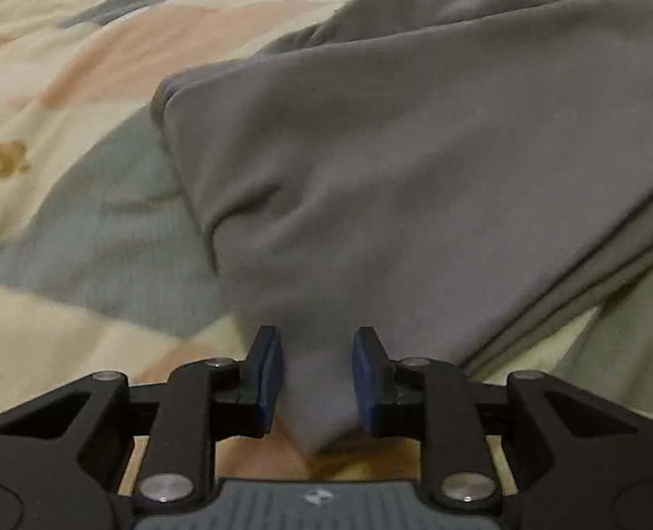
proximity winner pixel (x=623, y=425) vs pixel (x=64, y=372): Pixel (x=623, y=425).
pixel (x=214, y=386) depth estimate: 9.6 cm.
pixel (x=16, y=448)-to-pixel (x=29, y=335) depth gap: 10.9 cm.
